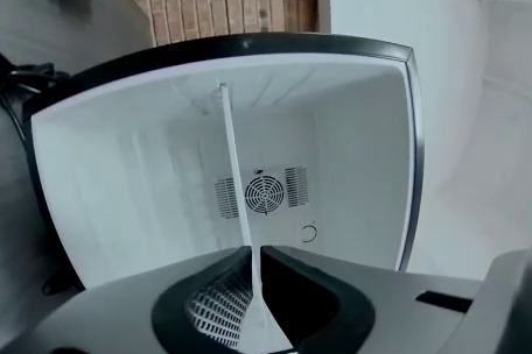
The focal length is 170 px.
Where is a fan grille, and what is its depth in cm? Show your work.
Location: (263, 195)
Edges: (250, 181), (277, 208)
Apparent size = sqrt((277 - 250)^2 + (208 - 181)^2) = 38 px
Actual size ≈ 8.0 cm
Depth = focal length * actual size / apparent size = 170 * 8.0 / 38 = 35.8 cm
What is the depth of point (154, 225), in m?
0.33
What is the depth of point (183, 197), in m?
0.34
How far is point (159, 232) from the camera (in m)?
0.34
